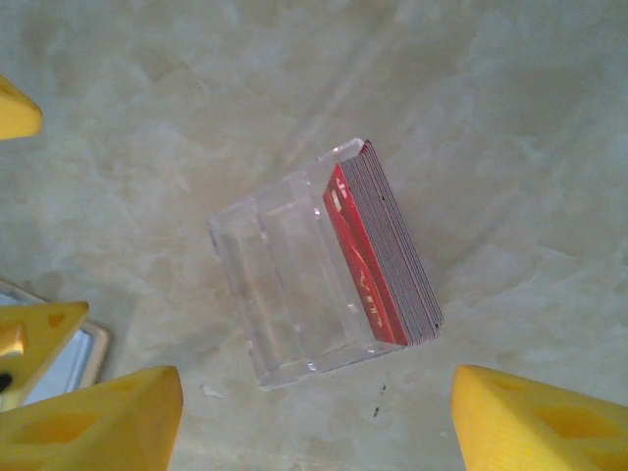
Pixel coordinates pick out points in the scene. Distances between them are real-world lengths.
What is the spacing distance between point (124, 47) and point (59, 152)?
0.100 meters

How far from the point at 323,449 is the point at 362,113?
0.219 metres

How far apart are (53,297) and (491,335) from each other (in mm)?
319

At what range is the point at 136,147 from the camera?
0.294 meters

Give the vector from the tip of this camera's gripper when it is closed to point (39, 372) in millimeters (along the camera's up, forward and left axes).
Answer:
(-5, 22, 84)

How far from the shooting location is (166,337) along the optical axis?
27.6 centimetres

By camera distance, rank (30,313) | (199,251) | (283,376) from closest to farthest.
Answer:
1. (30,313)
2. (283,376)
3. (199,251)

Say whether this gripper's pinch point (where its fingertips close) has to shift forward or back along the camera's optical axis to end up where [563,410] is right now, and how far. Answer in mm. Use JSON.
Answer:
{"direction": "back", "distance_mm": 22}

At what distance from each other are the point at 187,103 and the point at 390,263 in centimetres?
20.9

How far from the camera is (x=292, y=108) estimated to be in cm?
26.7

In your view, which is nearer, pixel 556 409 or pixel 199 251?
pixel 556 409

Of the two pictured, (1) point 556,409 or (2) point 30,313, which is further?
(2) point 30,313

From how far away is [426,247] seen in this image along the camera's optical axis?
0.239m

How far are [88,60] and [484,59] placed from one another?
0.990ft

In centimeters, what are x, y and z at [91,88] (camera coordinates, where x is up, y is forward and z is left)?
(12.2, 30.9, 18.0)

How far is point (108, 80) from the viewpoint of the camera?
1.003 feet

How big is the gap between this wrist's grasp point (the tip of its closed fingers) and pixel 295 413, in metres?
0.175

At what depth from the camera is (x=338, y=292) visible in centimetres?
25.0

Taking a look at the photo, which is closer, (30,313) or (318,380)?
(30,313)

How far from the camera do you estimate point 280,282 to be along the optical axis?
0.850ft

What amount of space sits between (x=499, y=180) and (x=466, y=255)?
50mm

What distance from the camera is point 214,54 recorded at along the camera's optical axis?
285 mm

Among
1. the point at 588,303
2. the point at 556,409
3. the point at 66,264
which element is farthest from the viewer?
the point at 66,264

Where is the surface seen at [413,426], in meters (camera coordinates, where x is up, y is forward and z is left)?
(-0.113, 0.233, -0.060)

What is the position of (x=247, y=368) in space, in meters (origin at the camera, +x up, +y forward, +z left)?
(-0.087, 0.260, 0.045)

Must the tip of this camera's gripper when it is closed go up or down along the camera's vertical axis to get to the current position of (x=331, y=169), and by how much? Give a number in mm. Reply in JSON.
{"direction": "up", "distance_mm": 82}

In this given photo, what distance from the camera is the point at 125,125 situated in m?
0.299
